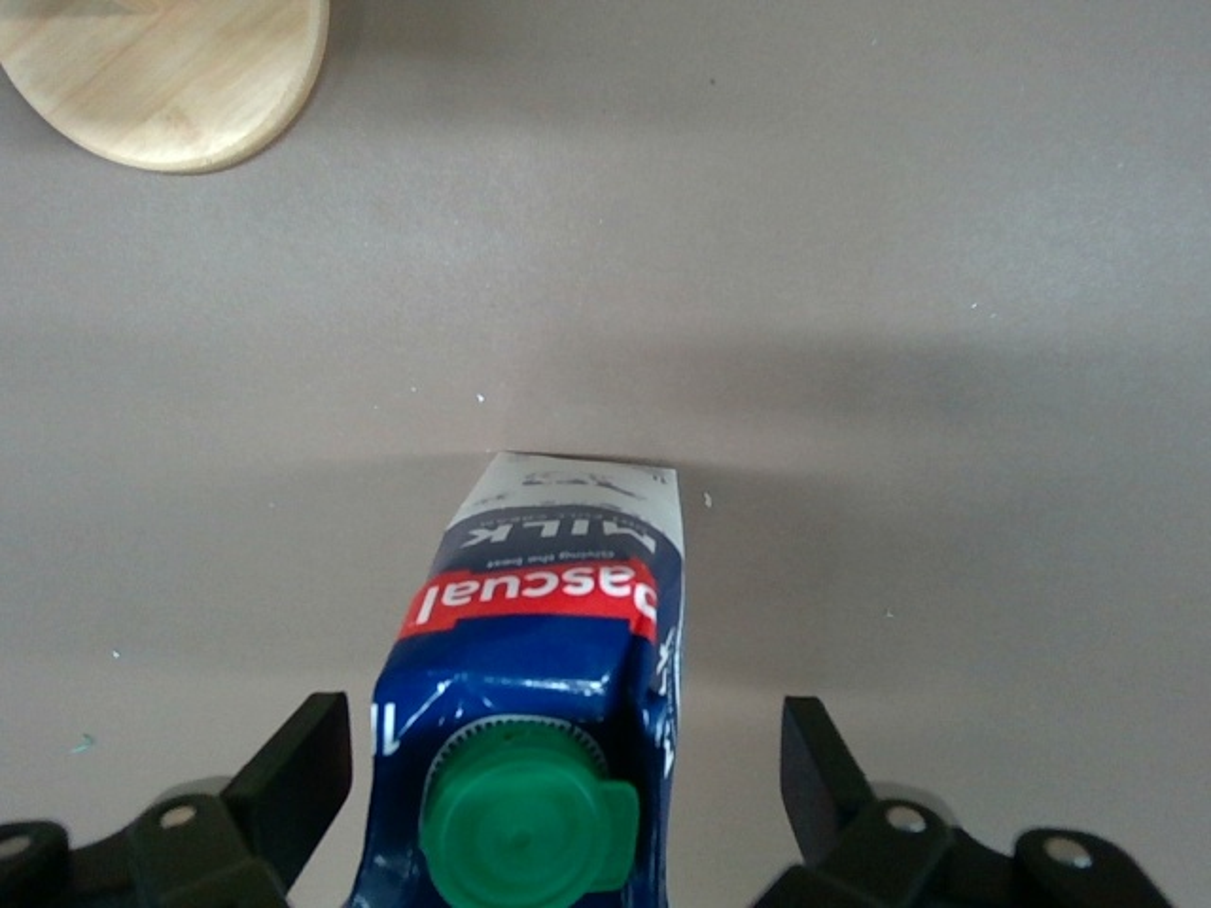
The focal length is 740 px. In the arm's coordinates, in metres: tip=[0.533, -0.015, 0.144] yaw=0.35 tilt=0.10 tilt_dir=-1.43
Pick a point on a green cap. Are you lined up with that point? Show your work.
Green cap: at (526, 827)
Going straight down, the gripper lands at: (565, 739)
Offset right in the image ≈ -0.002 m
Offset up in the image ≈ 0.013 m, after correcting for the viewing angle (in raw pixels, the point is below the landing spot)
Image right, in the arm's axes = (cos(yaw), sin(yaw)) = (cos(0.35), sin(0.35)) = (0.939, 0.343)
Image up, in the arm's axes = (-sin(yaw), cos(yaw)) = (-0.343, 0.939)
Move = offset right × image right + offset up × image up = -0.002 × (0.939, 0.343) + 0.013 × (-0.343, 0.939) = (-0.006, 0.012) m
New position = tip + move = (0.533, -0.015) + (-0.006, 0.012) = (0.527, -0.003) m
Length of the move = √((-0.006)² + 0.012²) = 0.013 m
Lined up (within 0.02 m)? 0.013 < 0.02, so yes
